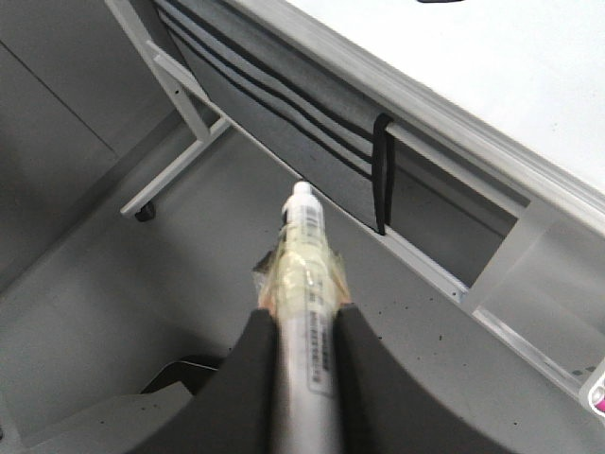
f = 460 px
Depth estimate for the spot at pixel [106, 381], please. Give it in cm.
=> About 110.5 cm from the camera.
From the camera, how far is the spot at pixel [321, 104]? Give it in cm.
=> 46.3 cm from the camera.
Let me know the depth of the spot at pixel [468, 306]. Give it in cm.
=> Close to 62.8 cm.
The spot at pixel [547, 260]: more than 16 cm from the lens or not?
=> Yes
